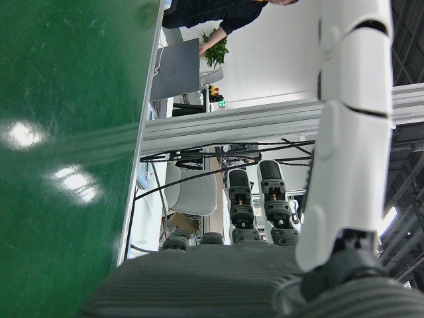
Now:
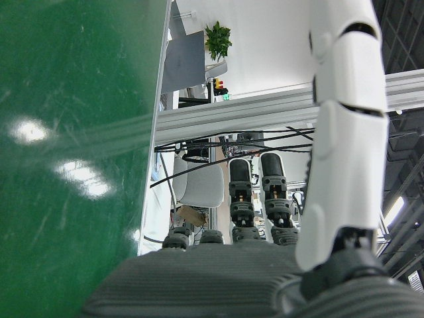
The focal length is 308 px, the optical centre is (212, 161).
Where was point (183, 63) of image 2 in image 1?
[178, 70]
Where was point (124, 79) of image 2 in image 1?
[106, 89]
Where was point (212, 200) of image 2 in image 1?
[205, 208]
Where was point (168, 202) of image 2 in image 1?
[159, 210]
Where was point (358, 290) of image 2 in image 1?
on the gripper
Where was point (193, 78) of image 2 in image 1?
[187, 85]
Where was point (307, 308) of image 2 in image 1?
on the gripper
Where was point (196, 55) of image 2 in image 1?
[191, 62]
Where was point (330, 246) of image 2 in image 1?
on the gripper
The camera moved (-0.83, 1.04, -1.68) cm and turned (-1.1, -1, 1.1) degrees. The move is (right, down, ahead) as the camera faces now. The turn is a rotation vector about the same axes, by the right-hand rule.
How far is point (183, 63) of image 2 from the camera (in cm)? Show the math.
Same point in image 1: (178, 70)
Lens distortion: small
Corrected for the turn = (178, 70) rotated by (1.1, 1, -1.1) degrees = (181, 64)
Parallax in x = 181 − 183 = -2 px, too small to triangulate
Depth ≈ 128.2 cm
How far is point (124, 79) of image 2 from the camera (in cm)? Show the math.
Same point in image 1: (106, 89)
Lens distortion: small
Corrected for the turn = (106, 89) rotated by (1.1, 1, -1.1) degrees = (110, 85)
Parallax in x = 110 − 124 = -14 px
Pixels from centre = 110 − 212 = -102 px
Depth = (focal length × move right − pixels from centre × move ahead) / parallax = (308 × (-0.83) − (-102) × (-1.68)) / (-14) = (-255.64 − 171.36) / (-14) = -427 / (-14) = 30.5 cm
